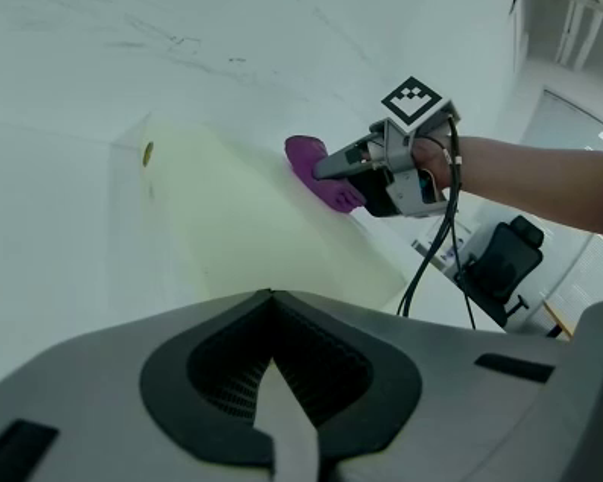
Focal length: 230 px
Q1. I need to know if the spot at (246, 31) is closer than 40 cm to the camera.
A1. yes

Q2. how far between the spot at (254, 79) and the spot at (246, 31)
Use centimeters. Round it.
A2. About 8 cm, straight-line.

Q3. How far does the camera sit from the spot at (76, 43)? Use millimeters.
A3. Estimated at 122 mm.

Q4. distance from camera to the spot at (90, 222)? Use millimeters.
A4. Estimated at 160 mm.

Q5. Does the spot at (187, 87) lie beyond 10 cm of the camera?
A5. yes

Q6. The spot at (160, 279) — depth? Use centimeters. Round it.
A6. 17 cm.

